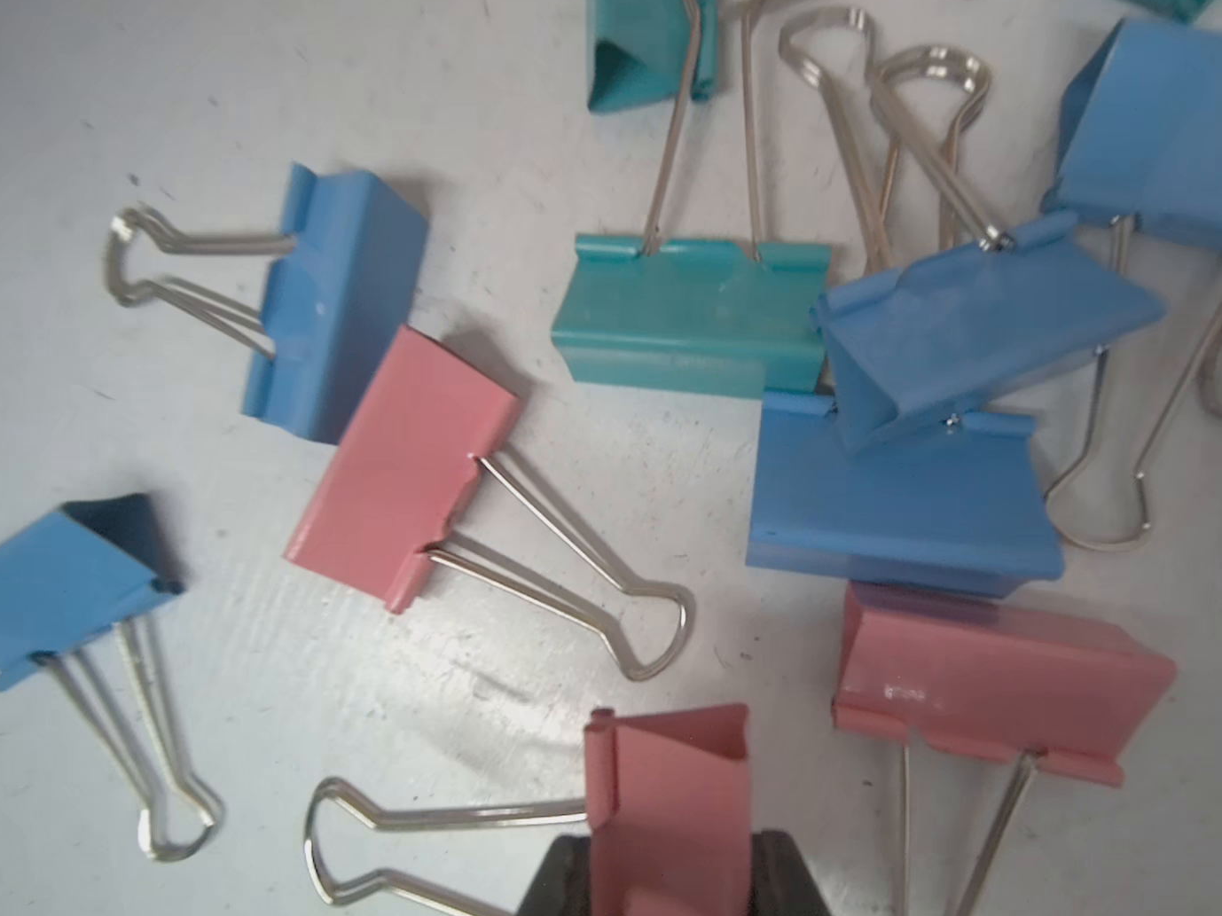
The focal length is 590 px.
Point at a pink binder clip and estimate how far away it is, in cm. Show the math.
Location: (434, 418)
Opposite edges: (342, 440), (690, 617)
Size in pixels = sqrt((690 - 342)^2 + (617 - 440)^2) = 390 px
Actual size: about 7.5 cm
Depth = focal length * actual size / size in pixels = 590 * 7.5 / 390 = 11.3 cm
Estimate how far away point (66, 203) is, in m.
0.14
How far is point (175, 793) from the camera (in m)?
0.14
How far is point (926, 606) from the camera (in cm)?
10.4
